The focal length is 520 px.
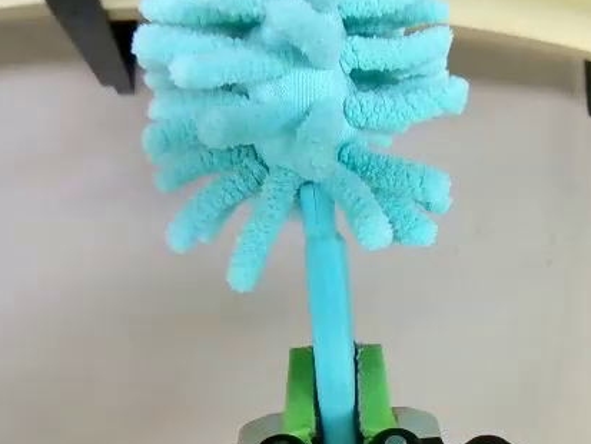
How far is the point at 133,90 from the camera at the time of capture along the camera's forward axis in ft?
1.11

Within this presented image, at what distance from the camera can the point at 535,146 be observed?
41.0 centimetres

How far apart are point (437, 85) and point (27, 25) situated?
319 mm

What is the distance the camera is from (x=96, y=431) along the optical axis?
1.133ft

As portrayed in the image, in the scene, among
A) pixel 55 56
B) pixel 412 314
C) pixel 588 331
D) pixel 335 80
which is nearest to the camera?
pixel 335 80

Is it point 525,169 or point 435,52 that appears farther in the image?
point 525,169

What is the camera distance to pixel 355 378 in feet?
0.40

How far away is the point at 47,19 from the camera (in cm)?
32.4

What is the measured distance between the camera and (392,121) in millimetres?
119

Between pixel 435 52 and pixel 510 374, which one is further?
pixel 510 374

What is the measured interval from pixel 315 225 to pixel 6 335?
30.8cm

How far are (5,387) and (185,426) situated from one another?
0.14m

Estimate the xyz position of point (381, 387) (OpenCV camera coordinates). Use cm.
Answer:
(2.1, 4.0, 12.1)

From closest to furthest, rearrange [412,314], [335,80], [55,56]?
[335,80], [55,56], [412,314]

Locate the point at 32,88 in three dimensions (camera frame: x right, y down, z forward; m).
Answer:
(-0.184, -0.095, 0.324)

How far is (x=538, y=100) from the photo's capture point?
0.41 m

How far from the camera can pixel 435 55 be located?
0.386ft

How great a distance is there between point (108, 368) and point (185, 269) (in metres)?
0.09

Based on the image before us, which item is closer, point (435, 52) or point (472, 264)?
point (435, 52)

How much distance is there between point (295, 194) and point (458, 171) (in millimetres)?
301

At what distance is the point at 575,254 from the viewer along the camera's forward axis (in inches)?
16.77

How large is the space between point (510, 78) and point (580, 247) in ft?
0.55

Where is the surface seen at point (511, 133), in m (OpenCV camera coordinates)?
(0.179, -0.075, 0.404)
